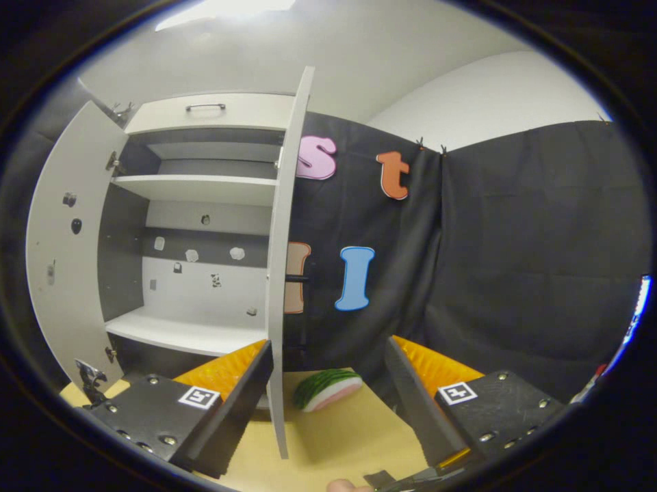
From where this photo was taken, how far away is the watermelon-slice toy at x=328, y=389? around 0.641m
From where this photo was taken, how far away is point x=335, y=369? around 0.785m
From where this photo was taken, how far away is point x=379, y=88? around 1.689m
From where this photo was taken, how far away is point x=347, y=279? around 0.859m
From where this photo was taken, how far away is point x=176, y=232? around 0.631m
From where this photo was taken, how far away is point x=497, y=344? around 0.569m
